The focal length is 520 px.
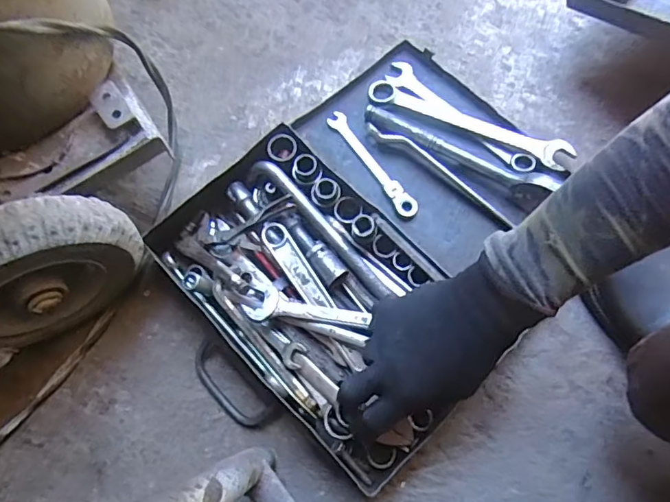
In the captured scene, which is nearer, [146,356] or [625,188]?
[625,188]

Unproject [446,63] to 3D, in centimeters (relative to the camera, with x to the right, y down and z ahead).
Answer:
(13.9, -23.4, 65.1)

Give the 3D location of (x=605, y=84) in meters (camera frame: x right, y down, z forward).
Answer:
(0.335, -0.206, 0.648)

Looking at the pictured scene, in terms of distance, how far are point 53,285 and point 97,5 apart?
0.854 ft

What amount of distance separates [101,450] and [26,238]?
242mm

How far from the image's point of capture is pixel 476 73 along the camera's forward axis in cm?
65.1

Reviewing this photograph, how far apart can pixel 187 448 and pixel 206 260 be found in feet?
0.608

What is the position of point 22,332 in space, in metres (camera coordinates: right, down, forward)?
(-0.289, 0.075, 0.485)

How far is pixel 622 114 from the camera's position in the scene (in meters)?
0.631

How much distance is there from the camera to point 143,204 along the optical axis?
59.5 centimetres

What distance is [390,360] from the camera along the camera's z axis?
40.1cm

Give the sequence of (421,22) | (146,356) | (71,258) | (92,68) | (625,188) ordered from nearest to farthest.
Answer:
(625,188) < (71,258) < (92,68) < (146,356) < (421,22)

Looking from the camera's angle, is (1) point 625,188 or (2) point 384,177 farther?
(2) point 384,177

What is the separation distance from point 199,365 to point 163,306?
7.7cm

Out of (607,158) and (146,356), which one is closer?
(607,158)

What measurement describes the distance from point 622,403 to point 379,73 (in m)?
0.447

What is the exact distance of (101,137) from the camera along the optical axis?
49.0cm

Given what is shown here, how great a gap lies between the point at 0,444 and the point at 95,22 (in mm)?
412

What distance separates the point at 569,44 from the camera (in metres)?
0.663

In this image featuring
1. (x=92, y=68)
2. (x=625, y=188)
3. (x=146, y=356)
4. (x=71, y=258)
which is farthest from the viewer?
(x=146, y=356)

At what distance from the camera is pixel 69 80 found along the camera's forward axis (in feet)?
1.528

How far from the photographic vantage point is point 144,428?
52.3 cm

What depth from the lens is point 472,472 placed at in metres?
0.503
